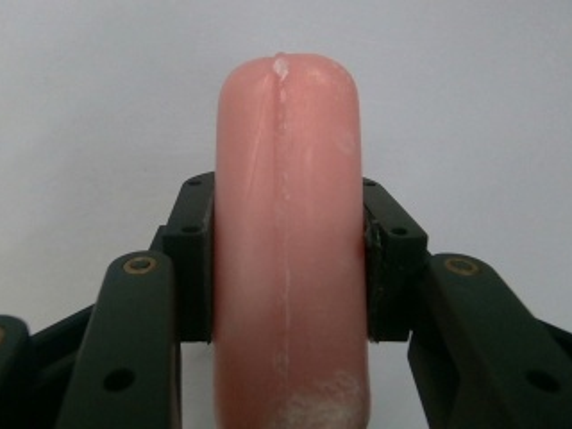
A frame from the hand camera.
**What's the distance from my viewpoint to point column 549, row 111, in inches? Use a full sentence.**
The camera sees point column 549, row 111 at a depth of 7.3 in.

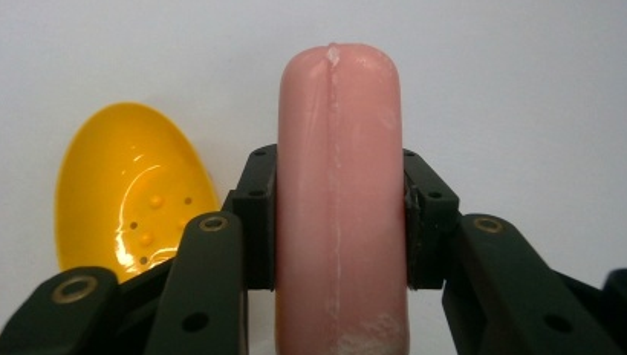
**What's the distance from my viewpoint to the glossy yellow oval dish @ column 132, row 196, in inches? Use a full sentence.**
The camera sees the glossy yellow oval dish @ column 132, row 196 at a depth of 7.1 in.

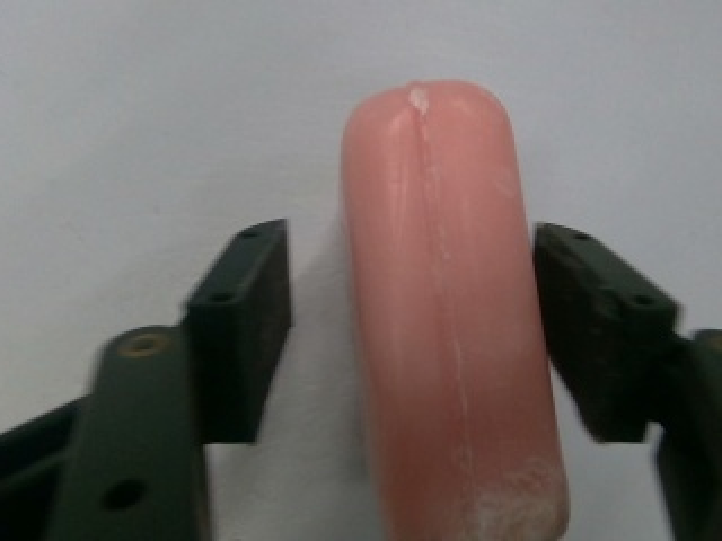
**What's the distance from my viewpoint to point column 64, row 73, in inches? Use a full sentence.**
The camera sees point column 64, row 73 at a depth of 5.3 in.

